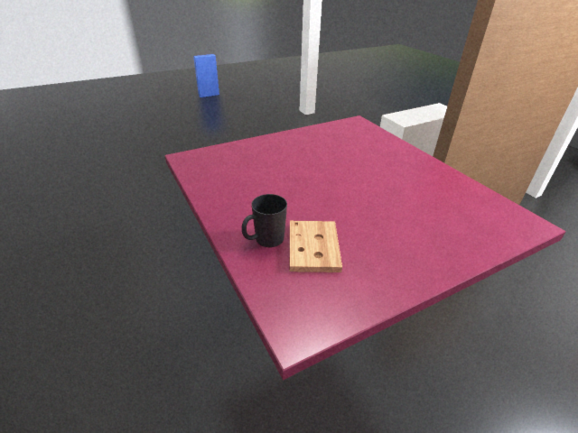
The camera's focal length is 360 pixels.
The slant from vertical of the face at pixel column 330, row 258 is 90°.
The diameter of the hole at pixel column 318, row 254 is 0.8 inches.
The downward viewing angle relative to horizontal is 37°.
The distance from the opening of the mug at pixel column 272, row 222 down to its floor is 3.4 inches.
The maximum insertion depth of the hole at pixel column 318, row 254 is 0.4 inches.
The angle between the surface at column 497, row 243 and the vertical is 90°.
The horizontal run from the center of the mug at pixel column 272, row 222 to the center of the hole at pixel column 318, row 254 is 4.8 inches.
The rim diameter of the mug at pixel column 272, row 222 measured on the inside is 2.8 inches.
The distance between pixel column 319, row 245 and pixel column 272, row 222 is 4.5 inches.
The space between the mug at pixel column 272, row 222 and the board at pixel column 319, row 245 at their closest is 0.5 inches.
